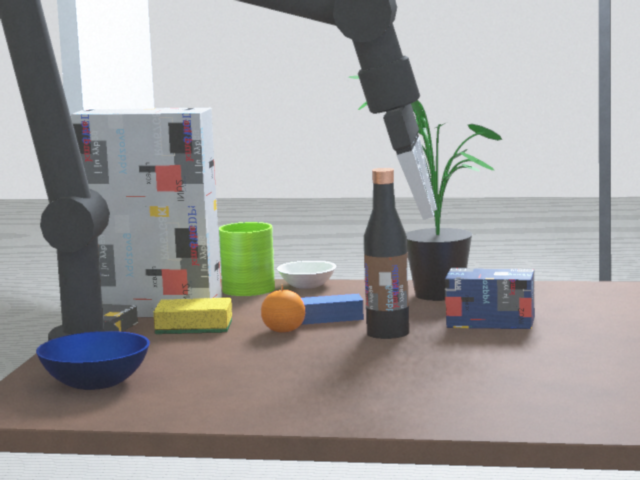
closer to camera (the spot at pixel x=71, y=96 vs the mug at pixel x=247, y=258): mug at pixel x=247, y=258
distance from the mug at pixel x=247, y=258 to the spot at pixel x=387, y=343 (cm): 37
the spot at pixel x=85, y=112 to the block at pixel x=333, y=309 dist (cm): 46
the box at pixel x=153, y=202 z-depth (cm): 230
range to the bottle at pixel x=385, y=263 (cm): 215
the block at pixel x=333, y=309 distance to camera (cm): 227
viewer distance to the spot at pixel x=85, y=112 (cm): 232
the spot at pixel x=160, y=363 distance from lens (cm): 210
